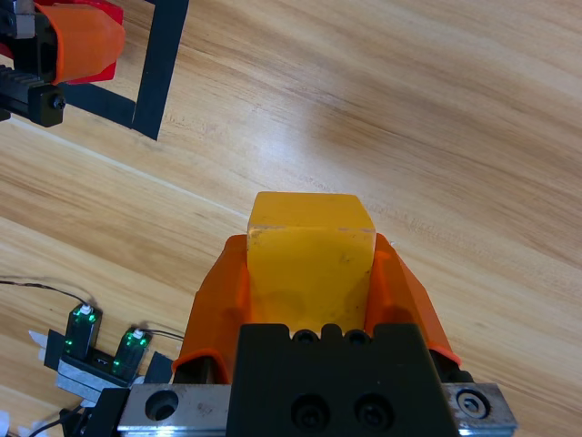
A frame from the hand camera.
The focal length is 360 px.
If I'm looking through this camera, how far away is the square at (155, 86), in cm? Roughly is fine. about 24 cm
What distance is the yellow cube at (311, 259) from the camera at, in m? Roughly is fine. about 0.12 m
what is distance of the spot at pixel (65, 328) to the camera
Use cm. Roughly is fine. about 35 cm
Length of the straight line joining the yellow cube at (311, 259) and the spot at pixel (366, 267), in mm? about 20 mm
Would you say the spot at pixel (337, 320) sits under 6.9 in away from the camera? yes
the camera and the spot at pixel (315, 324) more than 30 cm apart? no
